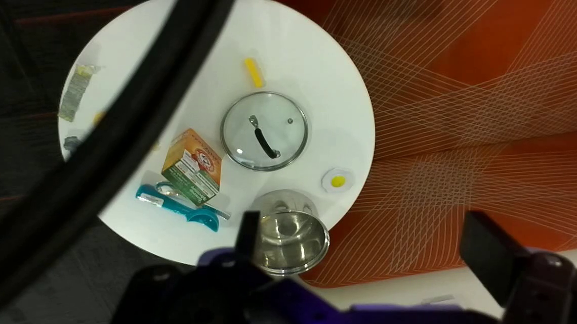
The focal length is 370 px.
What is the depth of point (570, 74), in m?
1.03
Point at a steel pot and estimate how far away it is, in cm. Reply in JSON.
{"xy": [288, 201], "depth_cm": 76.0}
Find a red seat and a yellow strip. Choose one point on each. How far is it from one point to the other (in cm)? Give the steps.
Red seat: at (449, 101), depth ~ 102.6 cm
Yellow strip: at (254, 72), depth ~ 65.0 cm
Gap in the image plane ~ 50.3 cm
Depth gap = 102.6 - 65.0 = 37.6 cm
Straight-line distance = sqrt(gap in the image plane**2 + depth gap**2) = sqrt(50.3**2 + 37.6**2) = 62.8 cm
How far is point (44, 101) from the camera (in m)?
1.33
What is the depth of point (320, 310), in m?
0.09
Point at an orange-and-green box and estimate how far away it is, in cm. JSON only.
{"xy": [194, 167], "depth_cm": 61.7}
